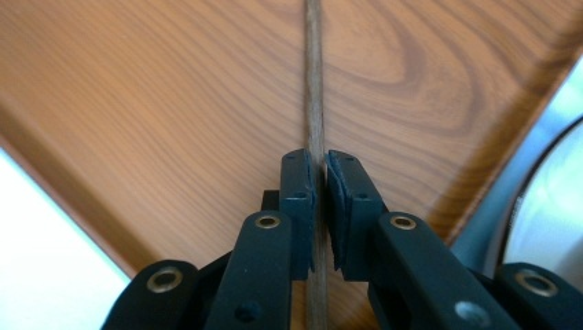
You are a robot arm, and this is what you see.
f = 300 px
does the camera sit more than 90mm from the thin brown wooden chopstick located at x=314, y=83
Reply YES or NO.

YES.

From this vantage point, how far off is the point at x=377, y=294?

72mm.

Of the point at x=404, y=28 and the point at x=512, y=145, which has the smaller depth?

The point at x=512, y=145.

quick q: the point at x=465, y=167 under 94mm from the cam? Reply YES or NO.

NO.

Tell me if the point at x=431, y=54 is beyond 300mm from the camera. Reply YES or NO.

NO.

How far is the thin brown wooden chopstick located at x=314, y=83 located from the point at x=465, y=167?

70mm.

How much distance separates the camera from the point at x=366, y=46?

129mm.

